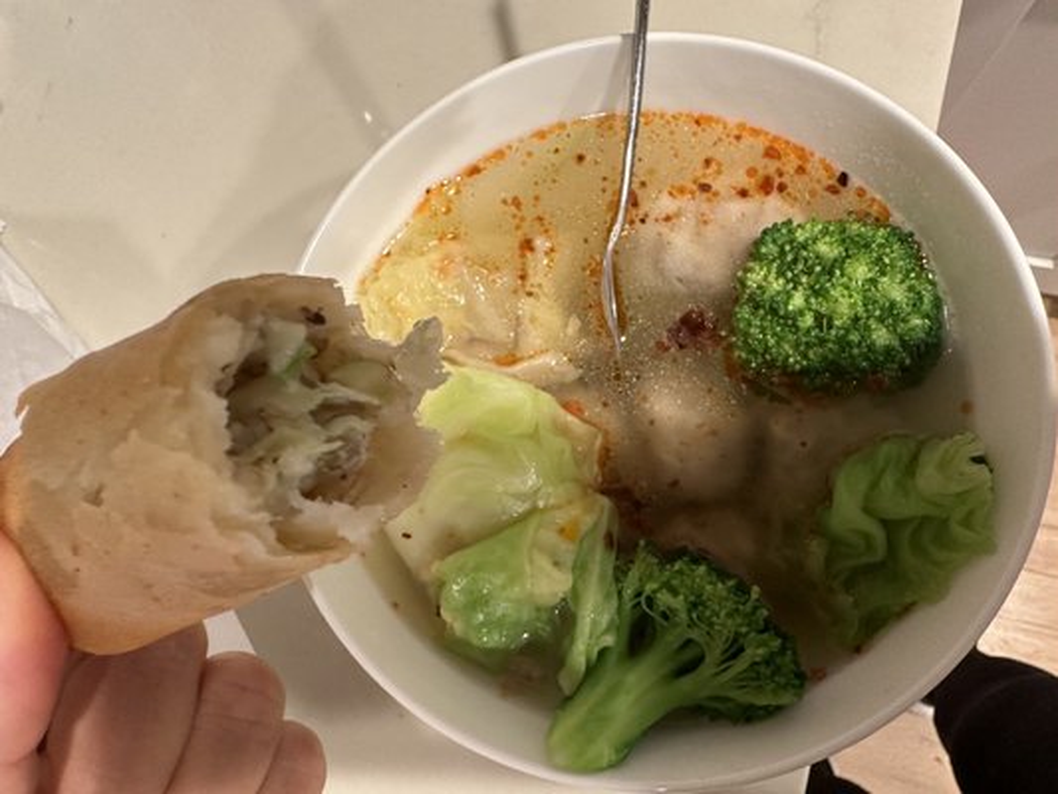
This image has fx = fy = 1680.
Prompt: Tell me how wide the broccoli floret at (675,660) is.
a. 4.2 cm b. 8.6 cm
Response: a

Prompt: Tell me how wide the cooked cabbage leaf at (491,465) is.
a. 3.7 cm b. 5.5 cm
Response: b

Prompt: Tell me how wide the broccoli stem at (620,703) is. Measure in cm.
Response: 1.9 cm.

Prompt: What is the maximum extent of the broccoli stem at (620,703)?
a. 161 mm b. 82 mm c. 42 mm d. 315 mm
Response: c

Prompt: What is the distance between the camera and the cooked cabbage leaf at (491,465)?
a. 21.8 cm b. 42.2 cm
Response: b

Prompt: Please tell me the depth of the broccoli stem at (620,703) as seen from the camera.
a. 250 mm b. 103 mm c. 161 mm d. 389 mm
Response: d

